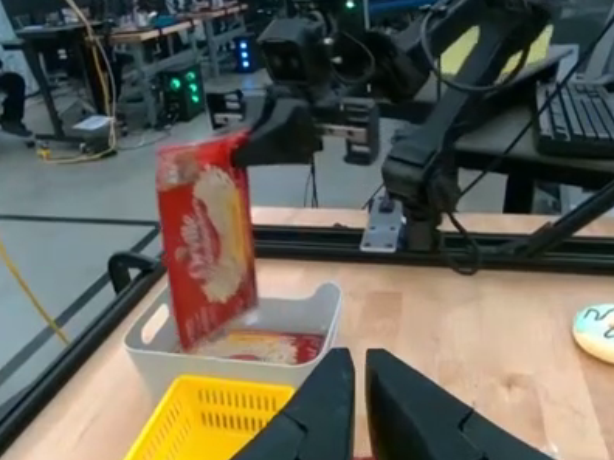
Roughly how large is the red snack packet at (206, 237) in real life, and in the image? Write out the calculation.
Real size ≈ 15.7 cm
Edges: (198, 143), (214, 331)
Size in pixels = √((214 − 198)² + (331 − 143)²) = 189 px
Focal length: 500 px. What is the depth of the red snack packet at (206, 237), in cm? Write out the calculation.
Distance = focal length × real size ÷ size in pixels = 500 × 15.7 ÷ 189 = 41.5 cm
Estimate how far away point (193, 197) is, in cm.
38.7
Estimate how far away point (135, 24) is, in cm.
440.9
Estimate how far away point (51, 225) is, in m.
2.993
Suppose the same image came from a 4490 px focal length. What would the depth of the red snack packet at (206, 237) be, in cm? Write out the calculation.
Distance = focal length × real size ÷ size in pixels = 4490 × 15.7 ÷ 189 = 373.0 cm
